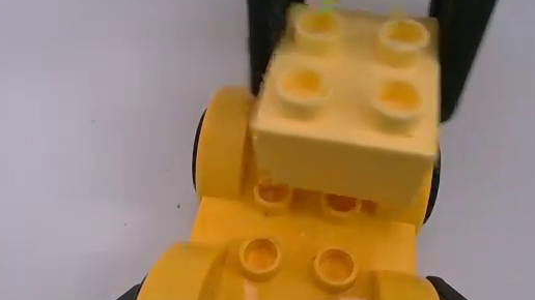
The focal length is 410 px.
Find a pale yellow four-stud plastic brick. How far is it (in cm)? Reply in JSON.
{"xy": [346, 148], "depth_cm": 7.3}
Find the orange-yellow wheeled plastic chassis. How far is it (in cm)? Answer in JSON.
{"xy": [300, 231], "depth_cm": 9.2}
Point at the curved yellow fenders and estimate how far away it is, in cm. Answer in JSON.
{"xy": [219, 148], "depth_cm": 9.5}
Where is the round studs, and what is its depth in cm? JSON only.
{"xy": [272, 192], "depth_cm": 9.7}
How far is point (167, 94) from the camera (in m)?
0.149
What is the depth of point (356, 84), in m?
0.078
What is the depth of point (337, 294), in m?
0.084
